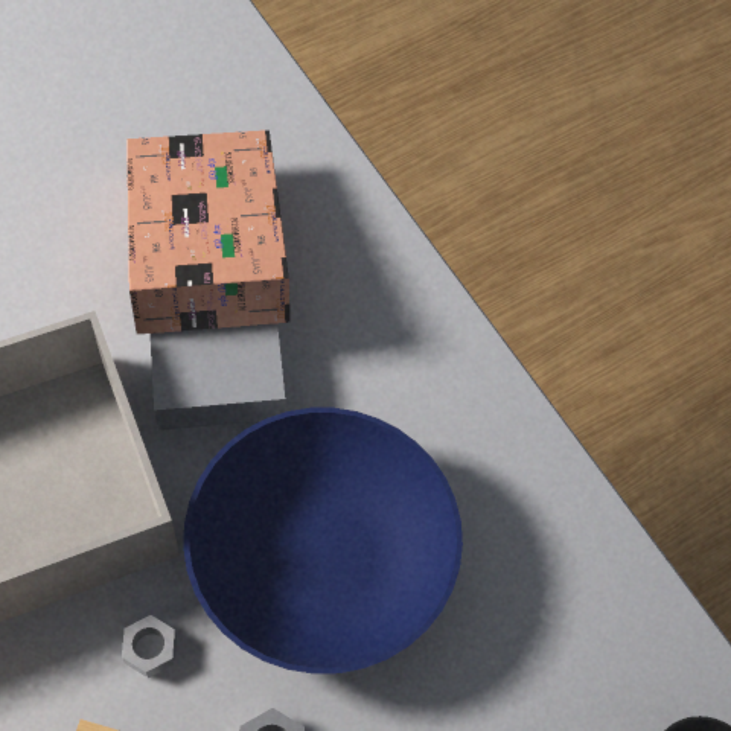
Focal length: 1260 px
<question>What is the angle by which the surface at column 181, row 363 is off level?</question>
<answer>0°</answer>
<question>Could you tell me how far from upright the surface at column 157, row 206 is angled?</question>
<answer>76°</answer>
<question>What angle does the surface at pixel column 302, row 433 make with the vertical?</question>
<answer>29°</answer>
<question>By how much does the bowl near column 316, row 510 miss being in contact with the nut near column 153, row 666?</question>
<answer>2.6 centimetres</answer>
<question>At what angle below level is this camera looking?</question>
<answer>63°</answer>
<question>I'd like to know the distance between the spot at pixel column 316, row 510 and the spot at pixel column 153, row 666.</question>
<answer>12.0 centimetres</answer>
